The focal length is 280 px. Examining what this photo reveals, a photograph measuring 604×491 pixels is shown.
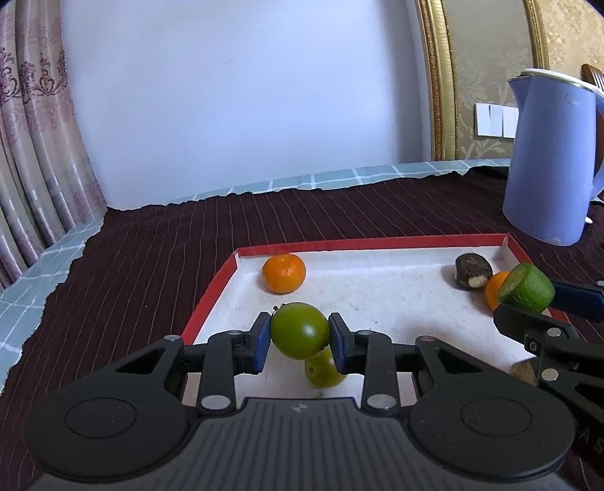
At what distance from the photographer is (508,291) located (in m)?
0.122

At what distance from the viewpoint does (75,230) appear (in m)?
0.630

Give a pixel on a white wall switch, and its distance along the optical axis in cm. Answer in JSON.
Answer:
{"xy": [494, 120], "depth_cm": 56.4}

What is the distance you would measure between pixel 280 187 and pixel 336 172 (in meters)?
0.128

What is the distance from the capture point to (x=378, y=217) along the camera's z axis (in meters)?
0.397

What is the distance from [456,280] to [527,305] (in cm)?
14.0

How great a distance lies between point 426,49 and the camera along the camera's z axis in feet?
1.650

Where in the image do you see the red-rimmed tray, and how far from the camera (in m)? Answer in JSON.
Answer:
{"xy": [370, 243], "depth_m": 0.287}

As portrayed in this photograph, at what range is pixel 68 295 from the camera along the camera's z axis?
0.343 m

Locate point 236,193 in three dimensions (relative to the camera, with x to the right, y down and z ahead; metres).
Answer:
(-0.127, -0.116, 0.549)

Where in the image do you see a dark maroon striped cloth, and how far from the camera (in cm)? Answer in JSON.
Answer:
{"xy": [151, 257], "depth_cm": 40.1}

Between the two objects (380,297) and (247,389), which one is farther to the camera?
(380,297)

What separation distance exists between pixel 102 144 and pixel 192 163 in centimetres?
41.9

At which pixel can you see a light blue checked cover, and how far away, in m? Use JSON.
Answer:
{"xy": [333, 179], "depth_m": 0.563}

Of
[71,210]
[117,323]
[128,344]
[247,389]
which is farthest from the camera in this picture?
[71,210]

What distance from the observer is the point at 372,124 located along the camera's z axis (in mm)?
738

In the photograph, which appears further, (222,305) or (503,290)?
(222,305)

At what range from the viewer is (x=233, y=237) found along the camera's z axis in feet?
1.346

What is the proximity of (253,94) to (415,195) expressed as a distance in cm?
56.5

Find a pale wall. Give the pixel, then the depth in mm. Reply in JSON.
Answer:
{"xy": [245, 93], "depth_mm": 724}

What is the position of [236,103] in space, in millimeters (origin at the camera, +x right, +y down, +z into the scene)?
(-188, -439, 743)

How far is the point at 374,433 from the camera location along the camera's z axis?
0.162 feet
